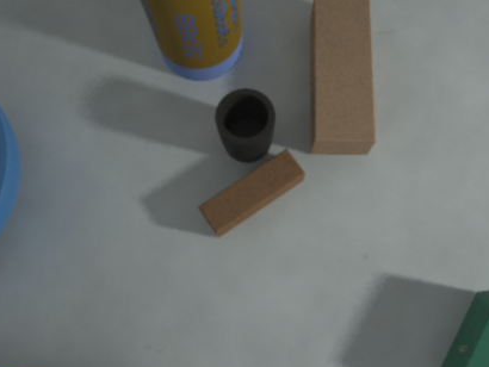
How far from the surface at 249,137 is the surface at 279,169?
2.9 centimeters

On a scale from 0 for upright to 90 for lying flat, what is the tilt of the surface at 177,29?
0 degrees

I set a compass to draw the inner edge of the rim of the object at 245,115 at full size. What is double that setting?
2.7 centimeters

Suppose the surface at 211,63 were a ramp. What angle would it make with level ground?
89 degrees

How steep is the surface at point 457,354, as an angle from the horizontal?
90 degrees

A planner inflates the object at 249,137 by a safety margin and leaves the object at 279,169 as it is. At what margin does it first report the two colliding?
0.7 centimeters

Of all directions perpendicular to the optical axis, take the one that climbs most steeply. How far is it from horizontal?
17 degrees

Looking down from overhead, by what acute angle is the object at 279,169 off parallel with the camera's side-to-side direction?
34 degrees

